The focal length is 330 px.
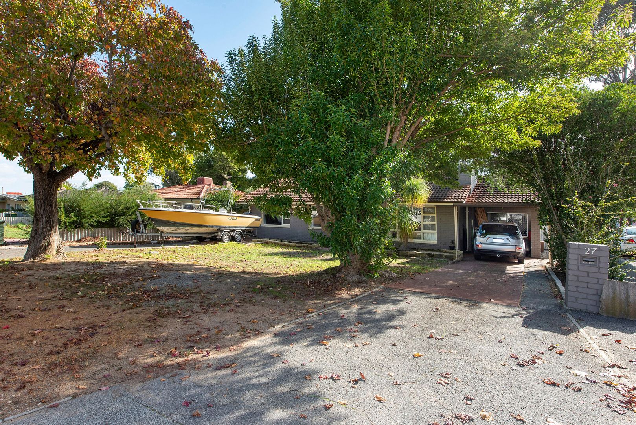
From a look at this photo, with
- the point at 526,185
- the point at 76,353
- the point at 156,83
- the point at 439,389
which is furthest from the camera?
the point at 526,185

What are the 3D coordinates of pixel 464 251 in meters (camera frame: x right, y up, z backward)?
(8.05, -2.14, -18.25)

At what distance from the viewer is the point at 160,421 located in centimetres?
303

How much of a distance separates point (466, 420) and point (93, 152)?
463 inches

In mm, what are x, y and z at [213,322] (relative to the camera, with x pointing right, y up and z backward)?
(-1833, -1929, -5824)

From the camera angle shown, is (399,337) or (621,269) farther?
(621,269)

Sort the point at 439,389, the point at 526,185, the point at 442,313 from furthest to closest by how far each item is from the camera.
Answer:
the point at 526,185 → the point at 442,313 → the point at 439,389

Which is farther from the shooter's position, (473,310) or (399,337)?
(473,310)

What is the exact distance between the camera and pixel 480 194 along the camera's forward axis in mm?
17312

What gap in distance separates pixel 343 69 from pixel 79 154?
7.49m

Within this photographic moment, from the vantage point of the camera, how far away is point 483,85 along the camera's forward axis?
10.0 metres

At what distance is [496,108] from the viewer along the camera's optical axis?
11258mm

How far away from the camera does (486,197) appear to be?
16812mm

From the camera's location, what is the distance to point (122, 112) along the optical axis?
862 centimetres

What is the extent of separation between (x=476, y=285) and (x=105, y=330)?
8.75 meters

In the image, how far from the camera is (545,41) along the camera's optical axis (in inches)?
313

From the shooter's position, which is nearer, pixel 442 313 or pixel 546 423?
pixel 546 423

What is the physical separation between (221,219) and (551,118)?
1593cm

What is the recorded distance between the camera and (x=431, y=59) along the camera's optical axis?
8328 millimetres

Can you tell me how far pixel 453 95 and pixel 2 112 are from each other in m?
11.2

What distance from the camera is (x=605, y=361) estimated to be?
434cm

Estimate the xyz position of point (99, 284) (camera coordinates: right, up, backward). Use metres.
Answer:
(-5.32, -1.76, -8.12)

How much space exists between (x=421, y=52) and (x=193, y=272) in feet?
28.5
